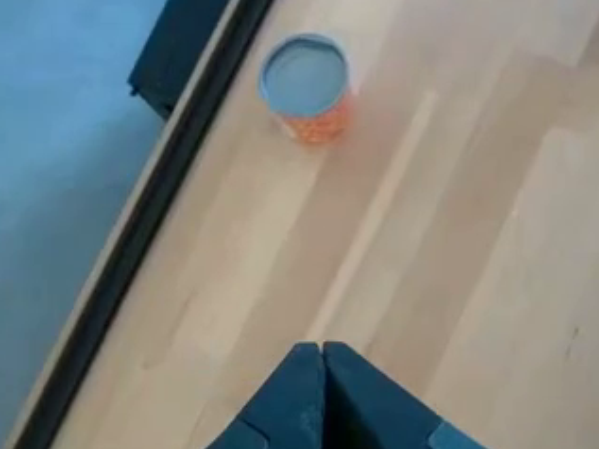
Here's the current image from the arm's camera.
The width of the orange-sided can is 6 cm.
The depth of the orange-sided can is 44 cm.
